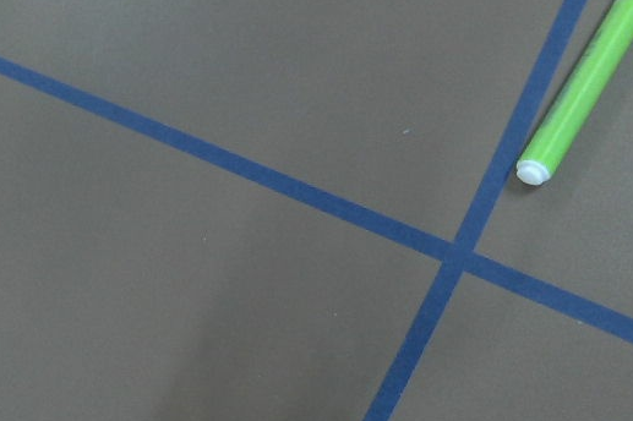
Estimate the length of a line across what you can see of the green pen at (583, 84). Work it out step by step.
Actual size: about 1.6 cm
Endpoints: (570, 76), (600, 95)
Size in the image = sqrt((600 - 570)^2 + (95 - 76)^2) = 36 px
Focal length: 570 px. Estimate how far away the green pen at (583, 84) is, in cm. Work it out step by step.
Distance = focal length * actual size / size in the image = 570 * 1.6 / 36 = 25.3 cm
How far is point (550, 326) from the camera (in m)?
0.250
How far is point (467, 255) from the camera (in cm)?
26.5
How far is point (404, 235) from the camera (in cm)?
27.4
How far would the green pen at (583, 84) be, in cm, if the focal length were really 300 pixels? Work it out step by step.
Distance = focal length * actual size / size in the image = 300 * 1.6 / 36 = 13.3 cm
